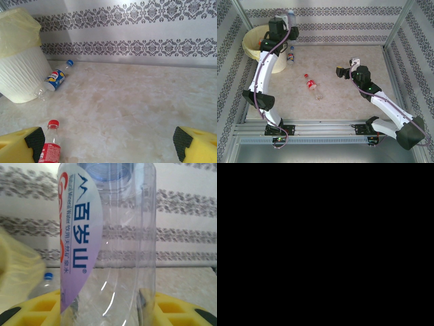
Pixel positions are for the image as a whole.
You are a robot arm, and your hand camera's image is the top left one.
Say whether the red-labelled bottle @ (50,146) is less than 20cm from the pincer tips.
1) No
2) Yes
1)
